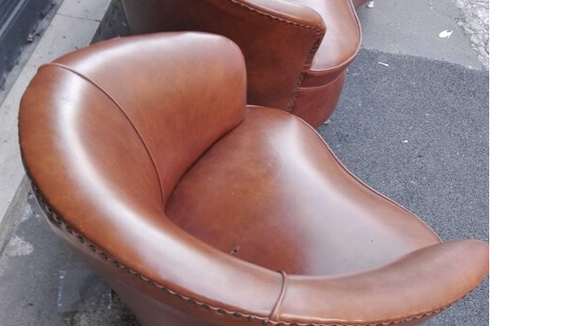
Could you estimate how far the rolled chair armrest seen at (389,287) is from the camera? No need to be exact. About 121 cm.
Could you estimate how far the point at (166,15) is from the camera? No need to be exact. About 182 cm.
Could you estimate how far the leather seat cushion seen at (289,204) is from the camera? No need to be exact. About 161 cm.
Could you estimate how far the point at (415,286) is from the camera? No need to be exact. About 123 cm.
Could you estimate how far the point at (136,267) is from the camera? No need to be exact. About 113 cm.
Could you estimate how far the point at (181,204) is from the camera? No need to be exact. About 161 cm.
